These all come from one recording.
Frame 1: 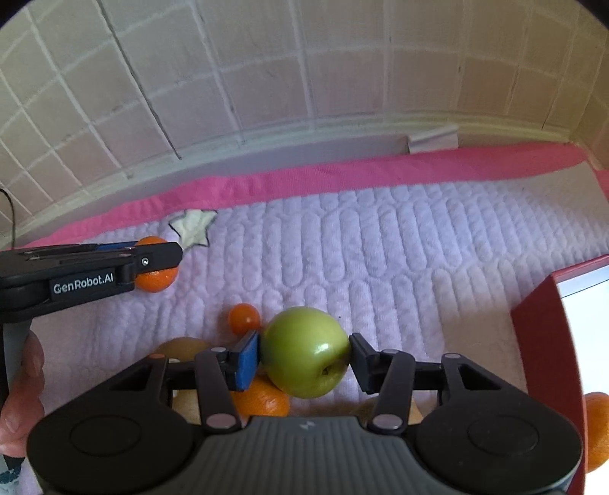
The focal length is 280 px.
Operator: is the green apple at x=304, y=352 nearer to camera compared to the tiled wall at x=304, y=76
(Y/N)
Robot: Y
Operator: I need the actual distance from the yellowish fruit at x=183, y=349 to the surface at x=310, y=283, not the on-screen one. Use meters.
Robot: 0.099m
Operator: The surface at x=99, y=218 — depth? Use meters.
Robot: 0.261m
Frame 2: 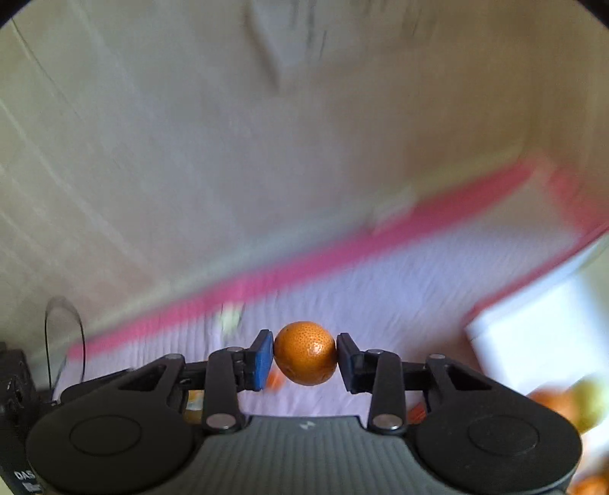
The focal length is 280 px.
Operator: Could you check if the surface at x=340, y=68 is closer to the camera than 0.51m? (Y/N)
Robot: Y
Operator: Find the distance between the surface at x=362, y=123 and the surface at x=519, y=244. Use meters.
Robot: 0.229m
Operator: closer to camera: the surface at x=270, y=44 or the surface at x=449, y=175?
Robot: the surface at x=270, y=44
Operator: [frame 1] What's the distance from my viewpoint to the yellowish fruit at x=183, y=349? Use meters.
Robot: 0.151m
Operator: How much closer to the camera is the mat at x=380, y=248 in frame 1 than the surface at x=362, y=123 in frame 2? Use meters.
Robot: 0.071m
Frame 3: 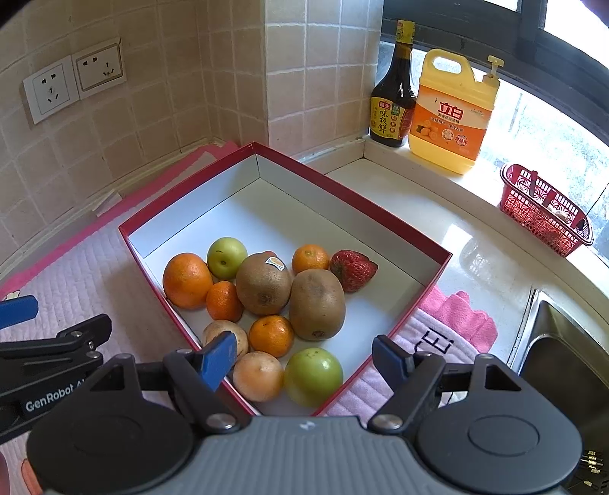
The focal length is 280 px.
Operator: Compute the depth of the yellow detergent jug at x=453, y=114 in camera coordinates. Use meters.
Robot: 0.397m
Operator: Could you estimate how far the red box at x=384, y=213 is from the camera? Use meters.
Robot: 0.277m
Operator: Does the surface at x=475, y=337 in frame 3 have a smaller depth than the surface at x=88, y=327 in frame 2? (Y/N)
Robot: Y
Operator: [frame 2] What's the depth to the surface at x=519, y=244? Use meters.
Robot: 0.256m
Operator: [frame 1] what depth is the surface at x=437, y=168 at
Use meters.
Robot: 0.237m
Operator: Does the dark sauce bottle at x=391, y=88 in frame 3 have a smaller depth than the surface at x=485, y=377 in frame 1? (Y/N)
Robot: N
